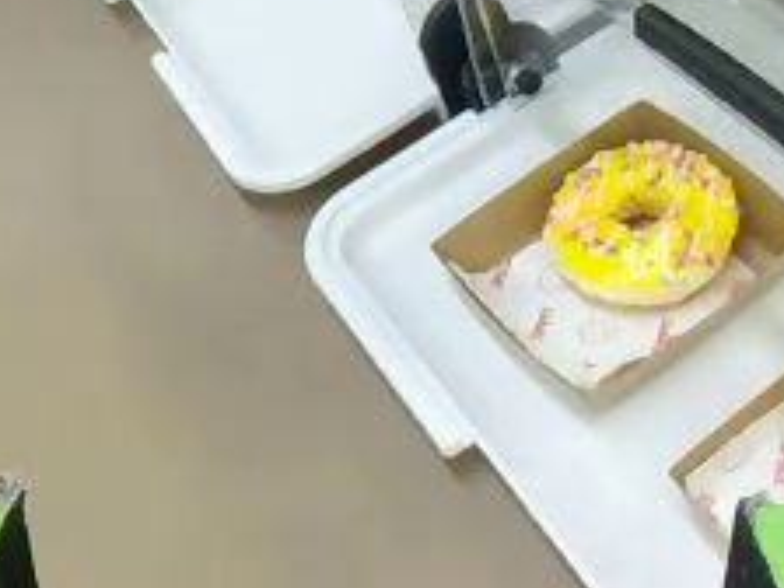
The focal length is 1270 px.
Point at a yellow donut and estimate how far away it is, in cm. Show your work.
Pixel: (642, 229)
Opposite edges: (547, 224), (736, 224)
Span in pixels = 736 - 547 = 189 px
True span ≈ 9.3 cm
Distance from the camera = focal length × true span / span in pixels = 1270 × 9.3 / 189 = 62.5 cm
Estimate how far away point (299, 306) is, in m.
0.682
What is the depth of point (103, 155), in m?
0.827
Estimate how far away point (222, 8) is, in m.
0.881
